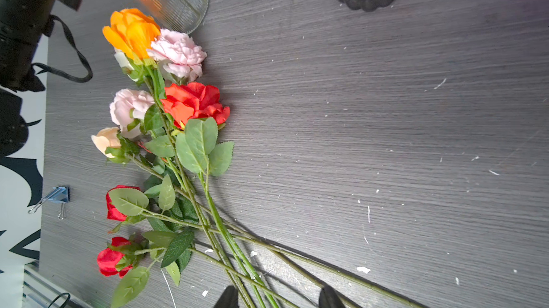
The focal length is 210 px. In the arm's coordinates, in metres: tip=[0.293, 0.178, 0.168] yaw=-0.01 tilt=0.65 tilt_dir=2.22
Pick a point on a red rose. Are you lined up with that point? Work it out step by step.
Red rose: at (191, 101)
Where the gripper would land, going straight down: (337, 229)
Error right in the picture ≈ -0.162 m
Error up in the picture ≈ 0.143 m
Picture right, in the arm's axes = (cos(yaw), sin(yaw)) = (cos(-0.01), sin(-0.01)) = (1.000, -0.010)
Picture up, in the arm's axes = (-sin(yaw), cos(yaw)) = (0.010, 1.000)
Move = error right * picture right + error up * picture up = -0.162 * (1.000, -0.010) + 0.143 * (0.010, 1.000) = (-0.161, 0.145) m
Goal = tip + move = (0.293, 0.178) + (-0.161, 0.145) = (0.132, 0.323) m
Distance to move = sqrt((-0.161)^2 + 0.145^2) = 0.217 m
Lined up (within 0.02 m)? 0.217 >= 0.02, so no
